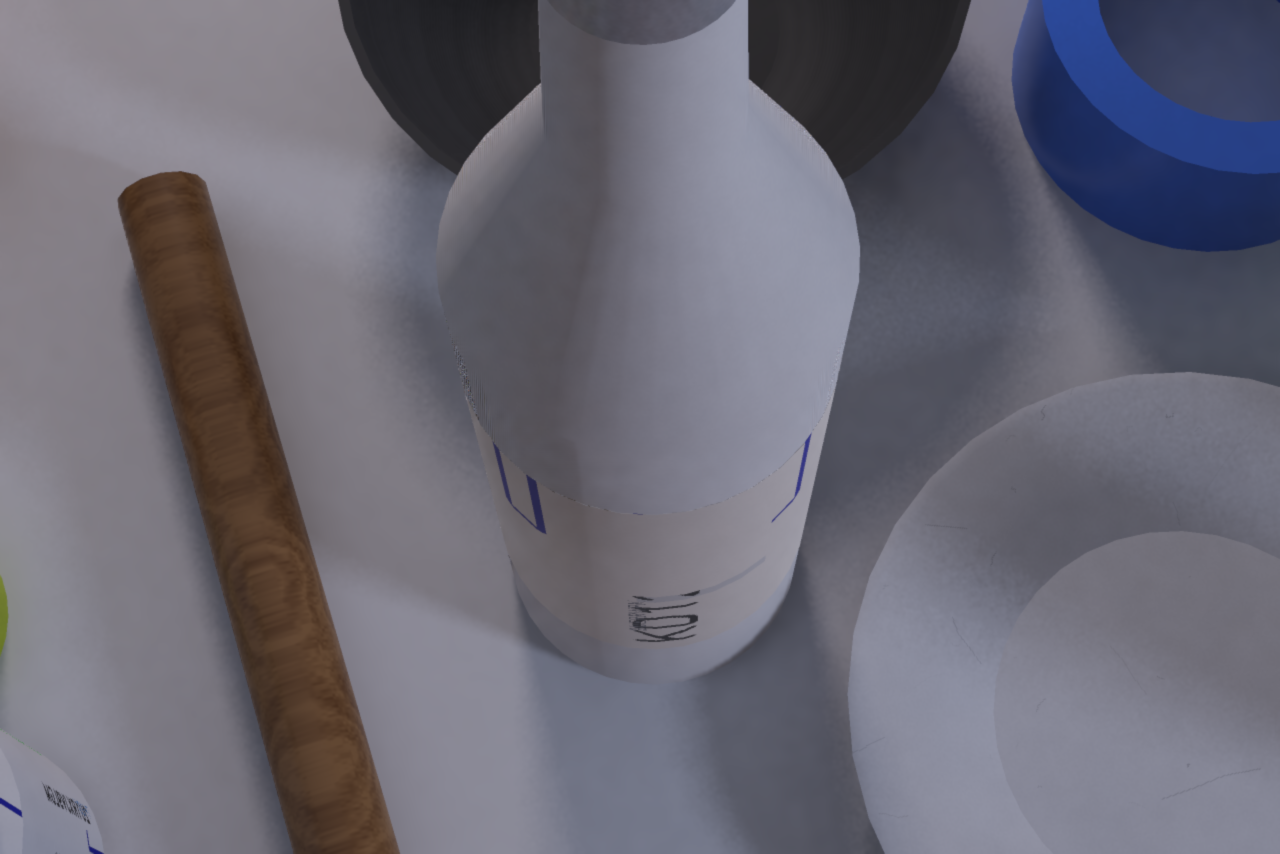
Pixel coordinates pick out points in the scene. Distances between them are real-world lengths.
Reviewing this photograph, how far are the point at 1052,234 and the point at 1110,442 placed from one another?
6.9 centimetres

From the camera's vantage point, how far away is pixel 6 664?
1.729 feet

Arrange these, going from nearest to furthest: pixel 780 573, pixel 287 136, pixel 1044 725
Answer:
pixel 780 573, pixel 1044 725, pixel 287 136

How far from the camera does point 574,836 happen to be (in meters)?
0.510

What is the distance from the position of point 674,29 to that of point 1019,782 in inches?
11.83

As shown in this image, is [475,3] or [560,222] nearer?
[560,222]

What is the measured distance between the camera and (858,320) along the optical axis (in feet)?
1.827

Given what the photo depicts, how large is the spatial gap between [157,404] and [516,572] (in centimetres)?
12.2

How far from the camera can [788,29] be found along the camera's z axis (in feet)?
1.912

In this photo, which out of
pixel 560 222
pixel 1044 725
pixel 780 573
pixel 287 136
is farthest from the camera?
pixel 287 136

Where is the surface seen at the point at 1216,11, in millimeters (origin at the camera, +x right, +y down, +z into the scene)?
(168, -121, 588)

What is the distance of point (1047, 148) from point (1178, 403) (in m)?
0.084

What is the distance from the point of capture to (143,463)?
545 mm

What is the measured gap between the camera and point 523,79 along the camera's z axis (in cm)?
57.8

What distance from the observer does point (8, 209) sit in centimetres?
57.1

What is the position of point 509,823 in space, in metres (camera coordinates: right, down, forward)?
(-0.033, 0.101, 0.512)

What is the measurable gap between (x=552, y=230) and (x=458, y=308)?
0.039 meters

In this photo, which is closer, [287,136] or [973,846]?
[973,846]

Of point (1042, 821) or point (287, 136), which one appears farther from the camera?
point (287, 136)

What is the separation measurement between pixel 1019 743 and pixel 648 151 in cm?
27.0

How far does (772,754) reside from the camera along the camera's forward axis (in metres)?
0.517

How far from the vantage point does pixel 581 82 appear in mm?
279

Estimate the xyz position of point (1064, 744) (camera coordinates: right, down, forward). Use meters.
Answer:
(0.108, 0.081, 0.513)
